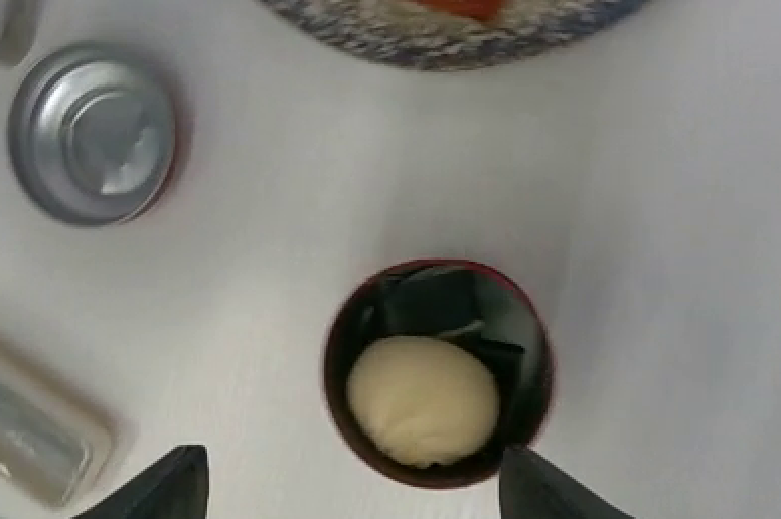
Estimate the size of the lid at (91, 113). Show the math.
Real size ~ 9.0 cm
Edge pixels: (91, 45), (91, 224)
Size in pixels = 224 - 45 = 179 px
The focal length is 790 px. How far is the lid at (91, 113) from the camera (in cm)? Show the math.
Distance = focal length * real size / size in pixels = 790 * 9.0 / 179 = 39.7 cm
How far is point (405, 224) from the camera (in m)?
0.38
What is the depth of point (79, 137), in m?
0.40
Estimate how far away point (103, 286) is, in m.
0.41
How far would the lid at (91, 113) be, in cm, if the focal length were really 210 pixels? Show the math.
Distance = focal length * real size / size in pixels = 210 * 9.0 / 179 = 10.6 cm
